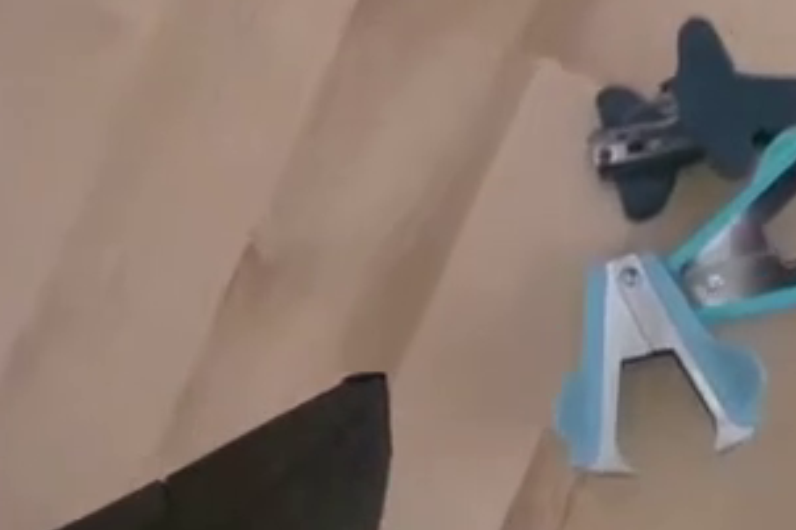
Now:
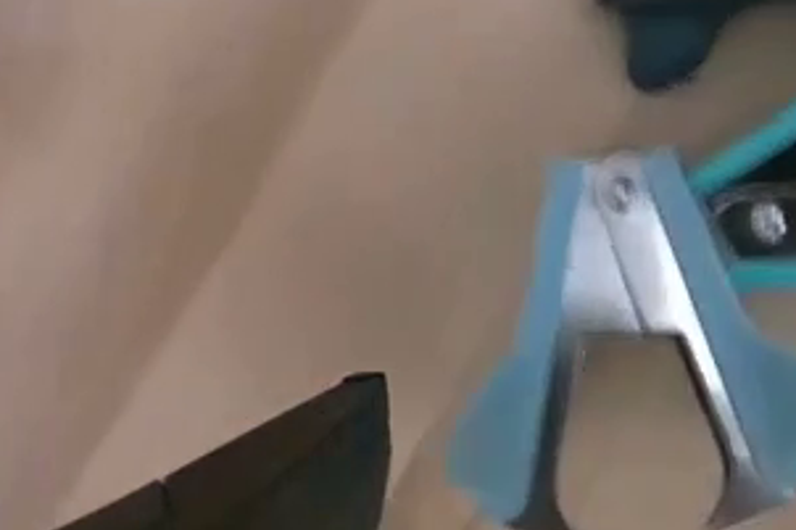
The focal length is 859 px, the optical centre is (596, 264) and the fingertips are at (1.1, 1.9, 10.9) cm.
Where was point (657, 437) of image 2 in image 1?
[677, 425]
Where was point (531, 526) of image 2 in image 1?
[603, 471]
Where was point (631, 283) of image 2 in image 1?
[641, 326]
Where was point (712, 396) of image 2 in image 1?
[697, 382]
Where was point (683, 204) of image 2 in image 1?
[664, 277]
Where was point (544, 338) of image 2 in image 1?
[598, 366]
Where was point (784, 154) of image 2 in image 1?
[716, 243]
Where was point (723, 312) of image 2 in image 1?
[694, 333]
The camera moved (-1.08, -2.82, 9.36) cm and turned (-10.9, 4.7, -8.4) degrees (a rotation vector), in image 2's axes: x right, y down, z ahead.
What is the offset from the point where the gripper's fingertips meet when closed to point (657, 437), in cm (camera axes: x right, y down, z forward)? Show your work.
In image 1: (677, 425)
Lens distortion: small
Corrected for the turn = (677, 425) rotated by (10.9, -4.7, 8.4) degrees = (594, 265)
Parallax in y = 265 − 437 = -172 px
Pixels from centre = 265 − 264 = 1 px
Depth = (focal length × move down − pixels from centre × move ahead) ÷ parallax = (859 × (-2.82) − 1 × 9.36) ÷ (-172) = (-2422.38 − 9.36) ÷ (-172) = -2431.74 ÷ (-172) = 14.1 cm
Right of the camera = (x − centre x) × depth ÷ focal length = (657 − 596) × 14.1 ÷ 859 = 1.0 cm
Down from the camera = (y − centre y) × depth ÷ focal length = (437 − 264) × 14.1 ÷ 859 = 2.8 cm
Offset = (right, down, depth) − fingertips = (1.0, 2.8, 14.1) − (1.1, 1.9, 10.9) = (-0.1, 0.9, 3.2) cm
Between the fingers? no
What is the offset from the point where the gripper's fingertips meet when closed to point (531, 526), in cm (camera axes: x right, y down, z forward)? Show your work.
In image 1: (603, 471)
Lens distortion: small
Corrected for the turn = (603, 471) rotated by (10.9, -4.7, 8.4) degrees = (515, 298)
Parallax in y = 298 − 526 = -228 px
Pixels from centre = 298 − 264 = 34 px
Depth = (focal length × move down − pixels from centre × move ahead) ÷ parallax = (859 × (-2.82) − 34 × 9.36) ÷ (-228) = (-2422.38 − 318.24) ÷ (-228) = -2740.62 ÷ (-228) = 12.0 cm
Right of the camera = (x − centre x) × depth ÷ focal length = (531 − 596) × 12.0 ÷ 859 = -0.9 cm
Down from the camera = (y − centre y) × depth ÷ focal length = (526 − 264) × 12.0 ÷ 859 = 3.7 cm
Offset = (right, down, depth) − fingertips = (-0.9, 3.7, 12.0) − (1.1, 1.9, 10.9) = (-2.0, 1.8, 1.1) cm
Between the fingers? no
